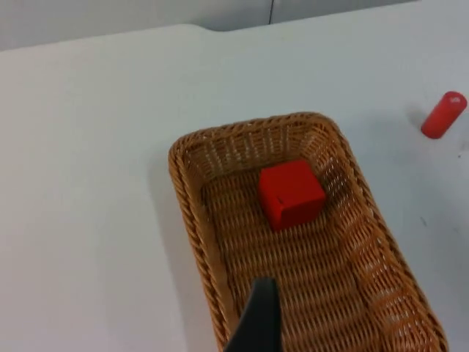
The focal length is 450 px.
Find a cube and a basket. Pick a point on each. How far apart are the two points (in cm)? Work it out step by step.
Cube: at (292, 193), depth ≈ 43.9 cm
Basket: at (176, 168), depth ≈ 44.8 cm
Offset in the image plane ≈ 11.7 cm
Depth offset = 44.8 - 43.9 = 0.9 cm
Total distance = sqrt(offset in the image plane^2 + depth offset^2) = sqrt(11.7^2 + 0.9^2) = 11.7 cm
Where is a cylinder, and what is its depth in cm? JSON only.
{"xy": [442, 115], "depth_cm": 54.0}
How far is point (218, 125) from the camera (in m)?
0.56
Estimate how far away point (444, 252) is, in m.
0.49
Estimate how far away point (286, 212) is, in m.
0.44
